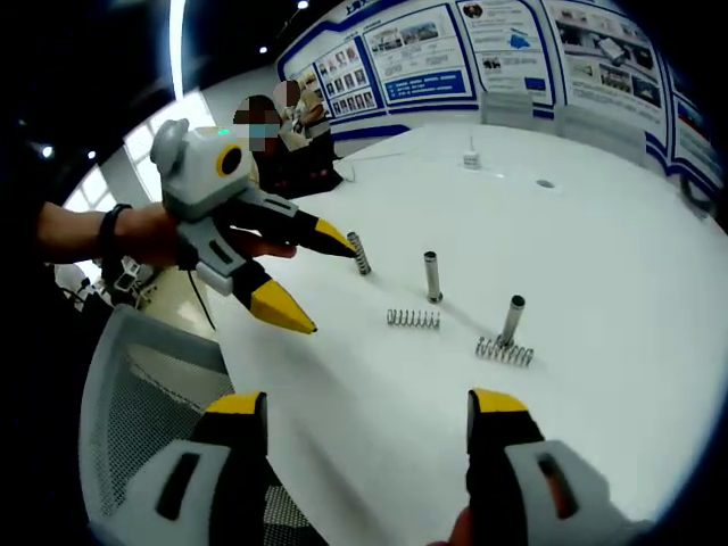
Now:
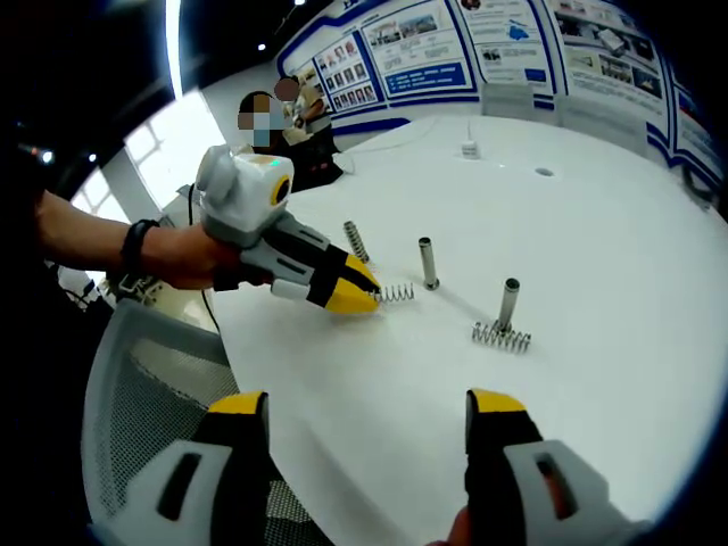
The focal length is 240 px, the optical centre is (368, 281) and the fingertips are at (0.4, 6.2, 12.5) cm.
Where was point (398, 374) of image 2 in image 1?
[401, 387]
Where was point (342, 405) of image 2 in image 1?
[343, 414]
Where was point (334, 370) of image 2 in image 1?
[335, 380]
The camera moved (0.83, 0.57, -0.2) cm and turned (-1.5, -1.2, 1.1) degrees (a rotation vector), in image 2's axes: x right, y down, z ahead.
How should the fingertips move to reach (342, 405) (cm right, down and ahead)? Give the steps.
Match in image 1: (343, 414)
Lens distortion: too large to triangulate
Depth by eye ≈ 18.2 cm
Right of the camera ≈ -2.1 cm
Down from the camera ≈ 10.4 cm
Offset = (right, down, depth) - fingertips = (-2.1, 10.4, 18.2) - (0.4, 6.2, 12.5) = (-2.5, 4.2, 5.7) cm
Between the fingers? no
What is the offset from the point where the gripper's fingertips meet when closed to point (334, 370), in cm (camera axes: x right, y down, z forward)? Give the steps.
Match in image 1: (335, 380)
Lens distortion: small
Without the rotation = (335, 380) rotated by (1.5, 1.2, -1.1) degrees = (342, 373)
Parallax in x = 342 - 334 = 8 px, too small to triangulate
Depth by eye ≈ 20.9 cm
Right of the camera ≈ -3.1 cm
Down from the camera ≈ 8.2 cm
Offset = (right, down, depth) - fingertips = (-3.1, 8.2, 20.9) - (0.4, 6.2, 12.5) = (-3.5, 2.0, 8.4) cm
Between the fingers? no
